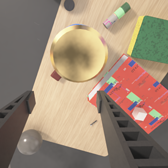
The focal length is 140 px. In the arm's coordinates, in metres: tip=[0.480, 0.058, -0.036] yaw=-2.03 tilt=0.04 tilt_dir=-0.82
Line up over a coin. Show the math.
Coin: pixel (69, 5)
Where the gripper would land: (68, 78)
Offset right in the image ~ -0.001 m
Offset up in the image ~ 0.088 m
Image right, in the arm's axes = (cos(yaw), sin(yaw)) = (cos(-2.03), sin(-2.03)) = (-0.443, -0.896)
Image up, in the arm's axes = (-sin(yaw), cos(yaw)) = (0.896, -0.443)
Move = offset right * image right + offset up * image up = -0.001 * (-0.443, -0.896) + 0.088 * (0.896, -0.443) = (0.079, -0.038) m
Goal = tip + move = (0.480, 0.058) + (0.079, -0.038) = (0.559, 0.020) m
Distance to move = sqrt(0.079**2 + (-0.038)**2) = 0.088 m
Lined up to begin with (within 0.02 m)? 0.088 >= 0.02, so no
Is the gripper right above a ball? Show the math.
Ball: pixel (30, 142)
Where the gripper would land: (68, 78)
Offset right in the image ~ -0.093 m
Offset up in the image ~ -0.181 m
Image right, in the arm's axes = (cos(yaw), sin(yaw)) = (cos(-2.03), sin(-2.03)) = (-0.443, -0.896)
Image up, in the arm's axes = (-sin(yaw), cos(yaw)) = (0.896, -0.443)
Move = offset right * image right + offset up * image up = -0.093 * (-0.443, -0.896) + (-0.181) * (0.896, -0.443) = (-0.121, 0.164) m
Goal = tip + move = (0.480, 0.058) + (-0.121, 0.164) = (0.359, 0.222) m
Distance to move = sqrt((-0.121)**2 + 0.164**2) = 0.204 m
Lined up (within 0.02 m)? 0.204 >= 0.02, so no
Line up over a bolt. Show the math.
Bolt: pixel (93, 123)
Where the gripper would land: (68, 78)
Offset right in the image ~ 0.052 m
Offset up in the image ~ -0.169 m
Image right, in the arm's axes = (cos(yaw), sin(yaw)) = (cos(-2.03), sin(-2.03)) = (-0.443, -0.896)
Image up, in the arm's axes = (-sin(yaw), cos(yaw)) = (0.896, -0.443)
Move = offset right * image right + offset up * image up = 0.052 * (-0.443, -0.896) + (-0.169) * (0.896, -0.443) = (-0.174, 0.028) m
Goal = tip + move = (0.480, 0.058) + (-0.174, 0.028) = (0.306, 0.086) m
Distance to move = sqrt((-0.174)**2 + 0.028**2) = 0.176 m
Lined up to begin with (within 0.02 m)? 0.176 >= 0.02, so no
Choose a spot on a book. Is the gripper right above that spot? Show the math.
Book: pixel (136, 93)
Where the gripper would land: (68, 78)
Offset right in the image ~ 0.134 m
Offset up in the image ~ -0.071 m
Image right, in the arm's axes = (cos(yaw), sin(yaw)) = (cos(-2.03), sin(-2.03)) = (-0.443, -0.896)
Image up, in the arm's axes = (-sin(yaw), cos(yaw)) = (0.896, -0.443)
Move = offset right * image right + offset up * image up = 0.134 * (-0.443, -0.896) + (-0.071) * (0.896, -0.443) = (-0.123, -0.089) m
Goal = tip + move = (0.480, 0.058) + (-0.123, -0.089) = (0.357, -0.031) m
Distance to move = sqrt((-0.123)**2 + (-0.089)**2) = 0.152 m
Lined up (within 0.02 m)? 0.152 >= 0.02, so no
